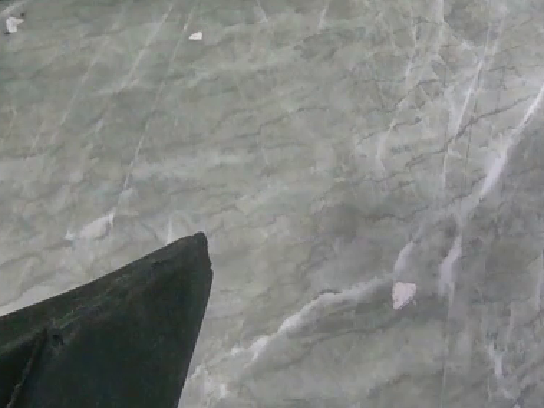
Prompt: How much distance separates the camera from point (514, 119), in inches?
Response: 8.6 inches

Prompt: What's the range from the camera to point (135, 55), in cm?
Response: 26.2 centimetres

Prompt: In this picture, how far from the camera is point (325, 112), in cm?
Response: 23.5 centimetres

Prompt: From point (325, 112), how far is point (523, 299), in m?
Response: 0.099 metres

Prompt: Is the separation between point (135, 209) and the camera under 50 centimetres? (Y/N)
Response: Y

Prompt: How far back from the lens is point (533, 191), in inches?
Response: 8.1 inches

